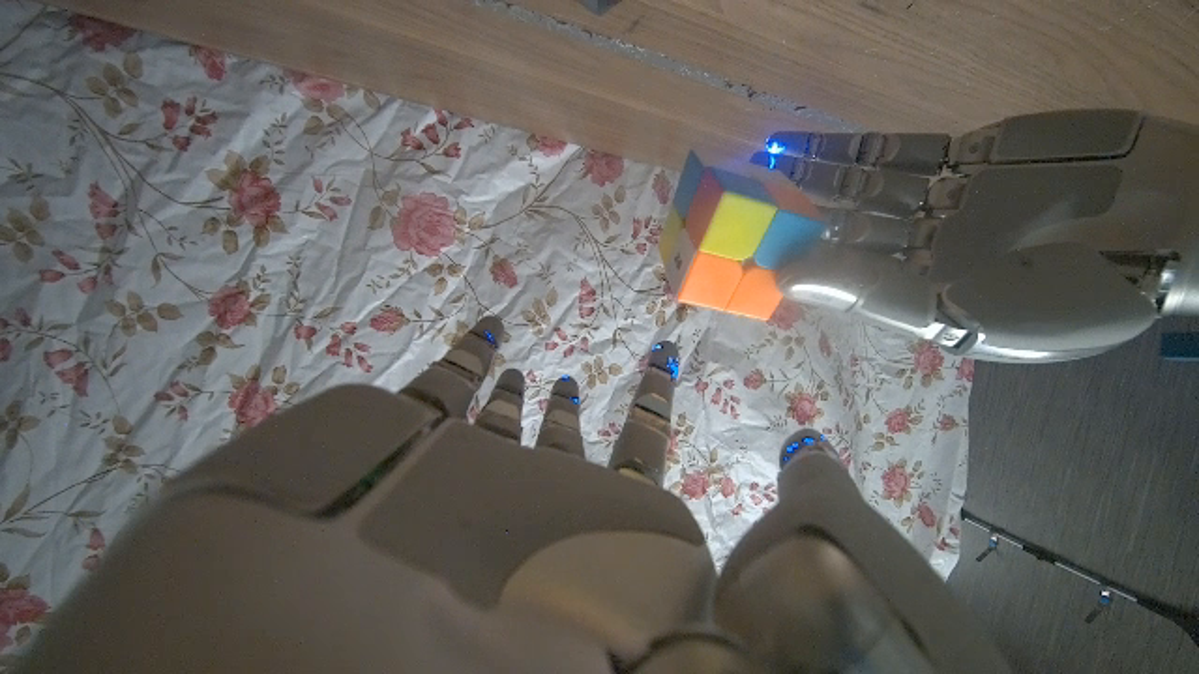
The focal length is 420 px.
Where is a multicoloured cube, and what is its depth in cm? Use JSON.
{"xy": [742, 221], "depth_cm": 16.7}
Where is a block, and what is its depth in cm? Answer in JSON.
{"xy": [755, 298], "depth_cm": 18.8}
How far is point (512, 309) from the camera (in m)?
0.61
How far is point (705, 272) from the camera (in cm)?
18.0
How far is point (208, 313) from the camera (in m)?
0.51
